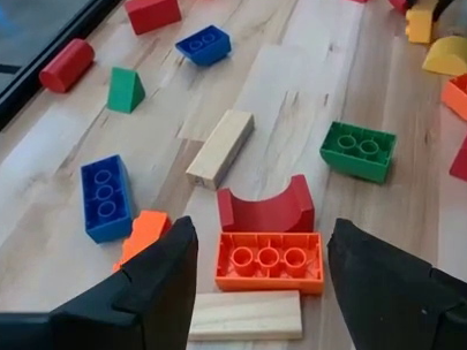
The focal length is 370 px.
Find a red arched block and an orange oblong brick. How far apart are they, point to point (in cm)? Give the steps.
Red arched block: pixel (281, 213), depth ≈ 25.4 cm
Orange oblong brick: pixel (265, 261), depth ≈ 23.2 cm
Difference in the image plane ≈ 3.1 cm
Depth difference = 25.4 − 23.2 = 2.2 cm
Total distance = √(difference in the image plane² + depth difference²) = √(3.1² + 2.2²) = 3.8 cm
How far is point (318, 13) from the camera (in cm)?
42.2
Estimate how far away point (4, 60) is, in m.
2.168
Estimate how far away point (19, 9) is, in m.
2.582
